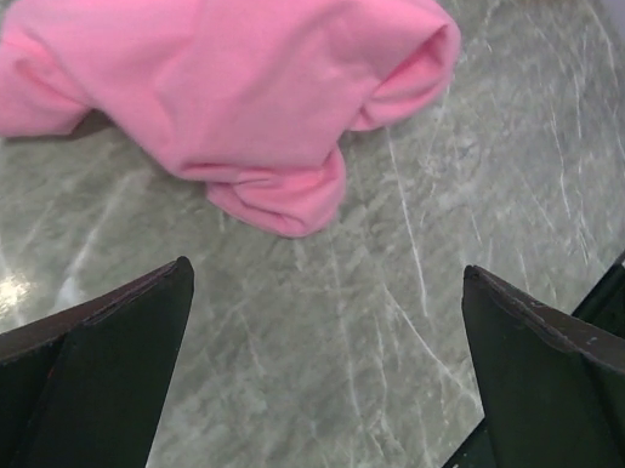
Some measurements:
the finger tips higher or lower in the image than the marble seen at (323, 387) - higher
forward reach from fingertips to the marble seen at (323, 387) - 4.2 centimeters
